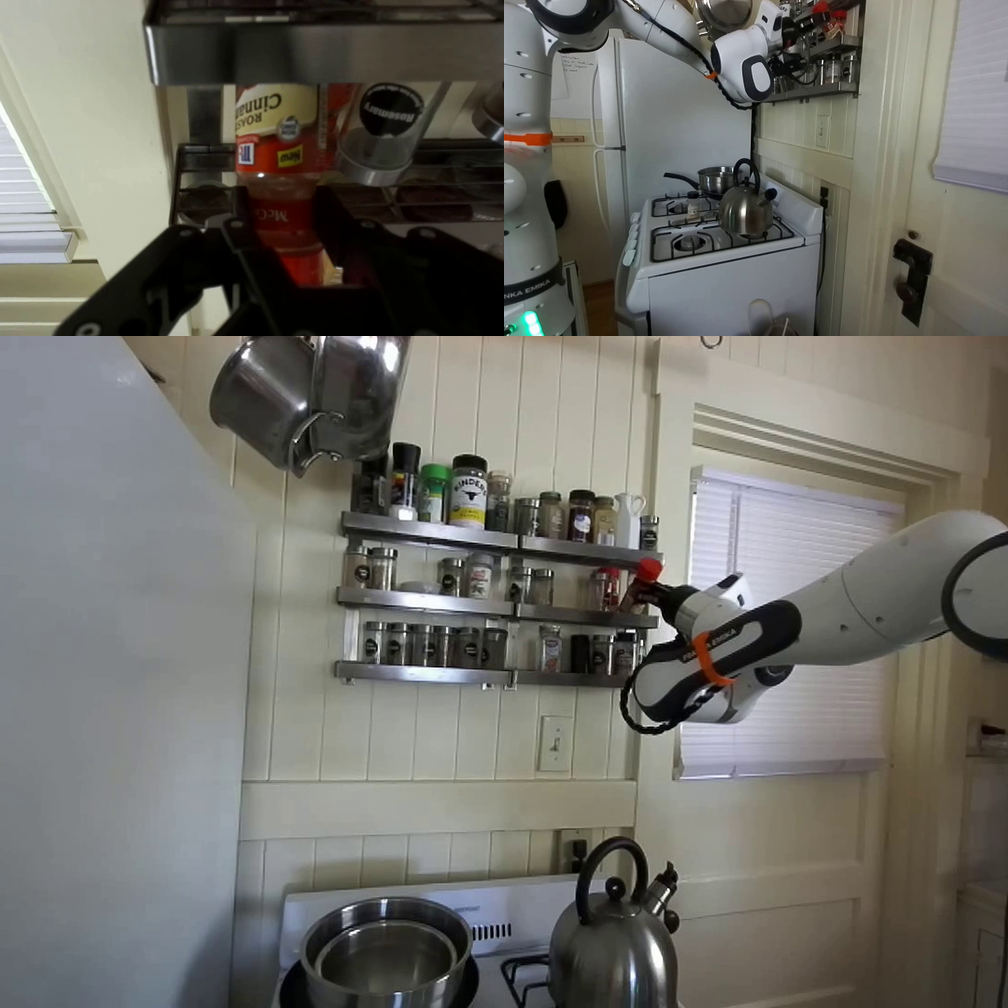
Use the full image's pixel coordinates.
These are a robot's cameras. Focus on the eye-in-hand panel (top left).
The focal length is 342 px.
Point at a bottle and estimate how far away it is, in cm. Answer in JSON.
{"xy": [277, 125], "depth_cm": 15.0}
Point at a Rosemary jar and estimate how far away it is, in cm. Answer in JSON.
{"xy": [382, 125], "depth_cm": 17.9}
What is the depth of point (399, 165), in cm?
19.7
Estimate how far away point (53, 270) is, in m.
0.591
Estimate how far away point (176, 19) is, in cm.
13.2
